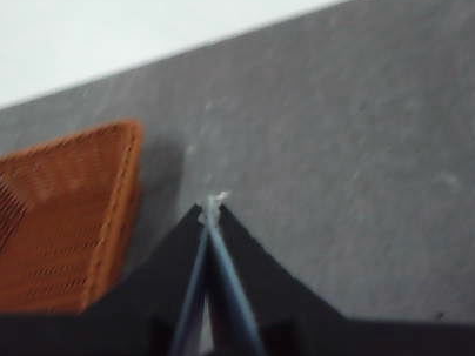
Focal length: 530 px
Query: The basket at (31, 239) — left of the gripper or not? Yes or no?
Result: Yes
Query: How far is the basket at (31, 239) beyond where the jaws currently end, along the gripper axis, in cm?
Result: 33.1 centimetres
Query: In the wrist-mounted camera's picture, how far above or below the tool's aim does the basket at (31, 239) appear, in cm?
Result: Down 23.5 centimetres
